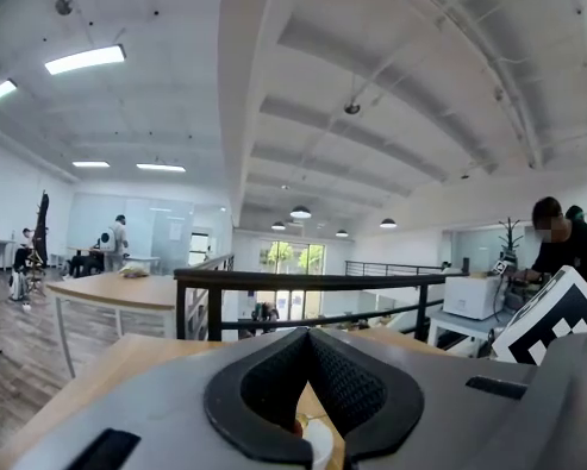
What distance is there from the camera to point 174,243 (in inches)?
178.16

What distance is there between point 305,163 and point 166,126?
3533mm

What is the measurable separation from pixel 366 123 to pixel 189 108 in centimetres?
347.4

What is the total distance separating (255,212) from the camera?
6536mm

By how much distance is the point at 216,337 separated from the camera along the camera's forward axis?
677mm

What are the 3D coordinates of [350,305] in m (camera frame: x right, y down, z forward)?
(2.273, 2.817, 6.689)

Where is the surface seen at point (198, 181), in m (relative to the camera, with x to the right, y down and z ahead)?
(-2.827, -1.596, 4.932)

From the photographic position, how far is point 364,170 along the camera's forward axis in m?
4.90

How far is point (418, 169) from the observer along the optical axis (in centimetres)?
398.9

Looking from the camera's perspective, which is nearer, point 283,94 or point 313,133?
point 283,94

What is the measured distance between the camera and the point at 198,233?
508.2 cm

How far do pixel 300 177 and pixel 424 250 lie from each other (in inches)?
185.94

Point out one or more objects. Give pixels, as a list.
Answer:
- cup [319,452]

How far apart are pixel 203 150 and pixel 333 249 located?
5.33 metres

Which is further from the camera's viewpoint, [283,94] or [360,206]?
[360,206]

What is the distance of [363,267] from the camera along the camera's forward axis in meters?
6.43

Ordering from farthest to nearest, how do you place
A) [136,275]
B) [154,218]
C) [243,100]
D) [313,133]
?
[154,218] > [313,133] > [136,275] > [243,100]

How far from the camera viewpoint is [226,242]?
17.603 feet
